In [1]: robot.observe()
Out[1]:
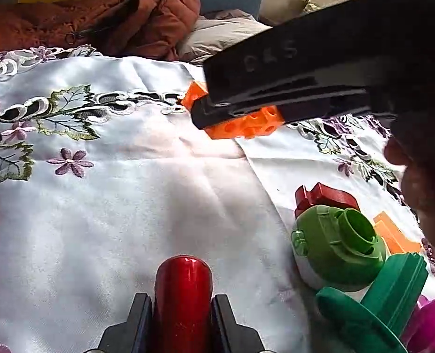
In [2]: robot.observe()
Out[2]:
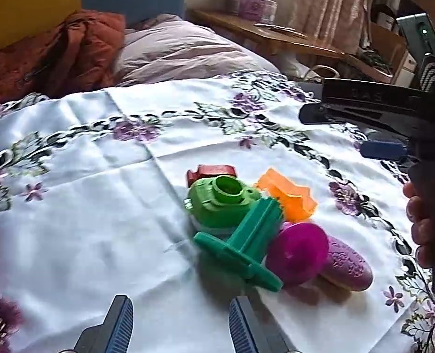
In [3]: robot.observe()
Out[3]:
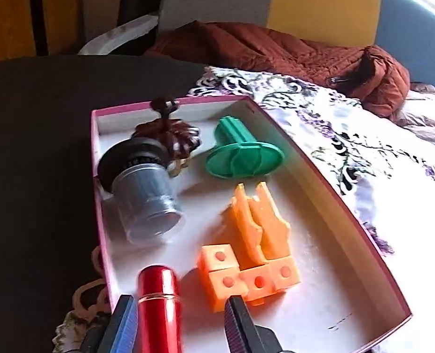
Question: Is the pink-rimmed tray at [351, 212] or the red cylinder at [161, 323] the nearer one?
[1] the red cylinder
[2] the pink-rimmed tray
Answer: 1

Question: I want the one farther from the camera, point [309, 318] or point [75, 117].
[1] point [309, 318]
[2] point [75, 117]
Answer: 2

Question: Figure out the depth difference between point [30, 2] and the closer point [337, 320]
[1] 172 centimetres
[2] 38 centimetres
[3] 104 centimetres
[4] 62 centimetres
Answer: 4

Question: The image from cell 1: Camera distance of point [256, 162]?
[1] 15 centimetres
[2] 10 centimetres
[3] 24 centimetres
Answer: 3

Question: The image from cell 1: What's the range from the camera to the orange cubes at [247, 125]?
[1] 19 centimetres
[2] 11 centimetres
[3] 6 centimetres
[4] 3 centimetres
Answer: 1

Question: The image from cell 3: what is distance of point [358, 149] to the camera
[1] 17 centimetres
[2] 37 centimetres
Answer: 2

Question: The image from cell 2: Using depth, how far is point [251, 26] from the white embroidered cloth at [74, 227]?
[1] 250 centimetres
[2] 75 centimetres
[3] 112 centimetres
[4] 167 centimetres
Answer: 3

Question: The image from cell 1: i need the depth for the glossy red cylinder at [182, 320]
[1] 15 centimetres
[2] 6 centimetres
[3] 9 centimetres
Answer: 3

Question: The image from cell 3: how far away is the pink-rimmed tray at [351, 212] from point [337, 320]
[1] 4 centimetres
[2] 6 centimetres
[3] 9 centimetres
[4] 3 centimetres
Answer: 3

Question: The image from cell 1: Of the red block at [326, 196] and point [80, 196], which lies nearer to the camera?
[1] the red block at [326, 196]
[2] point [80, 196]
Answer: 2

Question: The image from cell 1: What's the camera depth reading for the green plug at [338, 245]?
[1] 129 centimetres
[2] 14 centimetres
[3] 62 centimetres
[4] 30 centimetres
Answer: 2

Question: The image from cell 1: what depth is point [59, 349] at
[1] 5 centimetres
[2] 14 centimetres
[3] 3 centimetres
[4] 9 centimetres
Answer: 4

